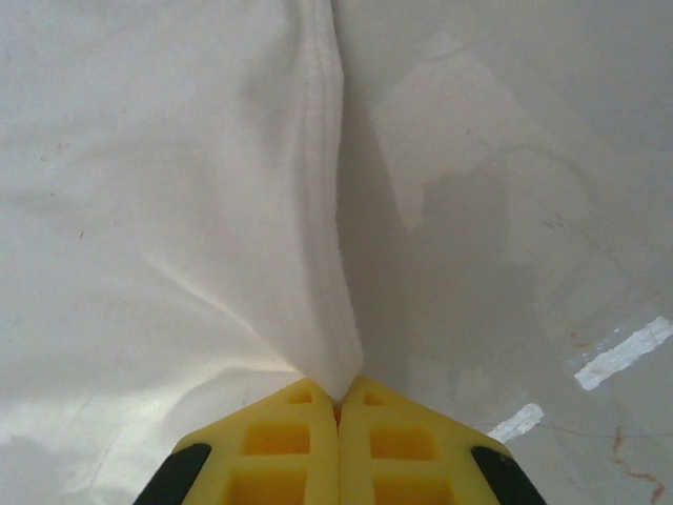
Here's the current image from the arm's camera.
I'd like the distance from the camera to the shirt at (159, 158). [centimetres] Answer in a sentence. The shirt at (159, 158) appears at a camera distance of 16.4 centimetres.
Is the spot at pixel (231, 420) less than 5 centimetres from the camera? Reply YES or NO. NO.
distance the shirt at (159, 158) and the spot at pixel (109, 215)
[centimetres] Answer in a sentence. The estimated distance from the spot at pixel (109, 215) to the shirt at (159, 158) is 3.4 centimetres.
